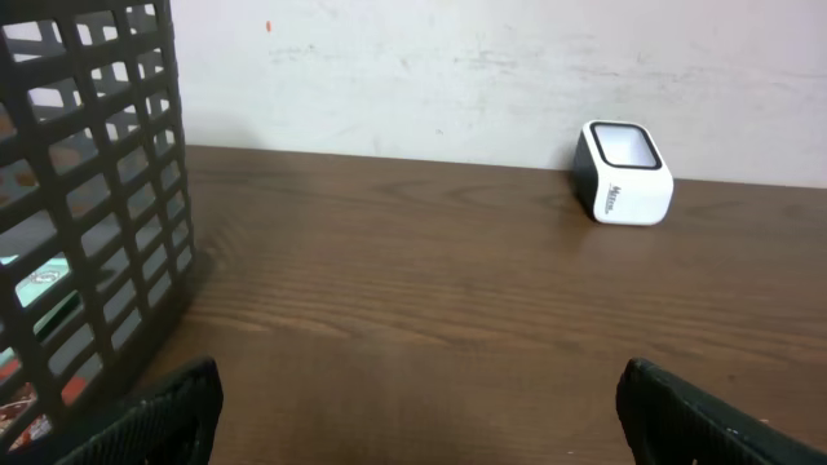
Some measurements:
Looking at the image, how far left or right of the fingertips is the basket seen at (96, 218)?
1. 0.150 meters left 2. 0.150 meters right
1
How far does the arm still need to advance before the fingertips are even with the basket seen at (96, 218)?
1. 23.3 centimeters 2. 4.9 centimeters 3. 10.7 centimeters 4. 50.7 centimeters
3
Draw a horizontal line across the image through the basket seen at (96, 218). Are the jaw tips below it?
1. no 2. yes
2
